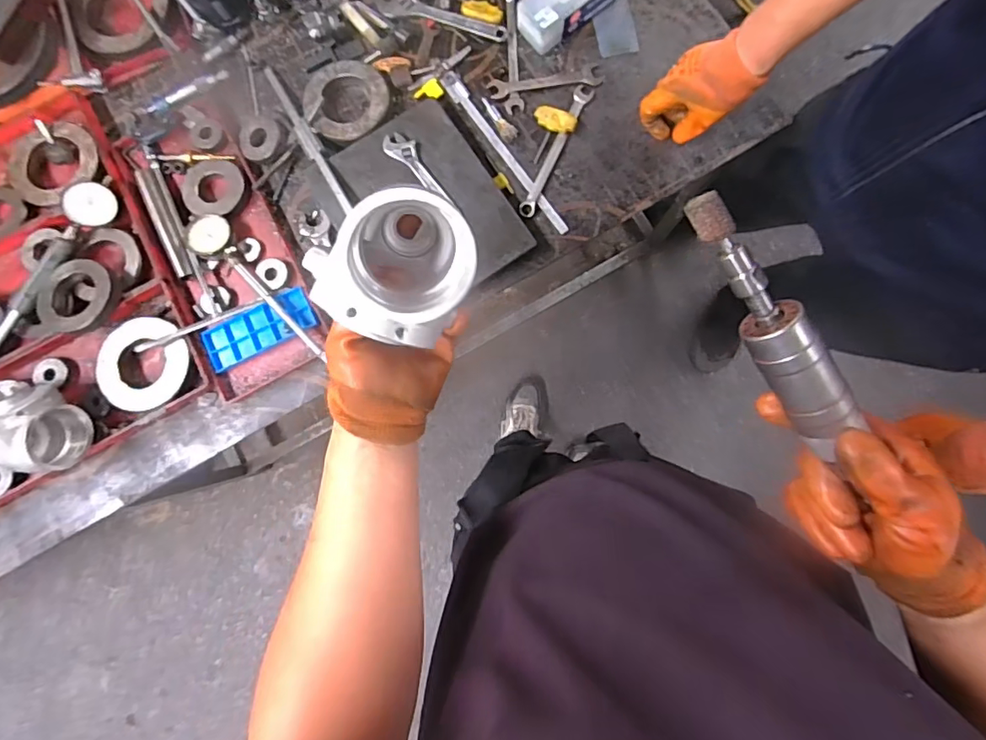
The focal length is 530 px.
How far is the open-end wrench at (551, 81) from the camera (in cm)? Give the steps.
Opposite edges: (488, 93), (602, 76)
Physical span parallel to the image plane ~ 15.7 cm
Span in pixels = sqrt((602 - 488)**2 + (93 - 76)**2) = 115 px
Depth = focal length * physical span / span in pixels = 530 * 15.7 / 115 = 72.4 cm
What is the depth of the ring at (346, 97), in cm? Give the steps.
Opposite edges: (301, 102), (391, 102)
Physical span parallel to the image plane ~ 12.1 cm
Span in pixels = 391 - 301 = 90 px
Depth = focal length * physical span / span in pixels = 530 * 12.1 / 90 = 71.3 cm
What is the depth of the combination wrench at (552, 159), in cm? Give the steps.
Opposite edges: (588, 85), (522, 216)
Physical span parallel to the image plane ~ 19.5 cm
Span in pixels = sqrt((588 - 522)**2 + (216 - 85)**2) = 147 px
Depth = focal length * physical span / span in pixels = 530 * 19.5 / 147 = 70.3 cm
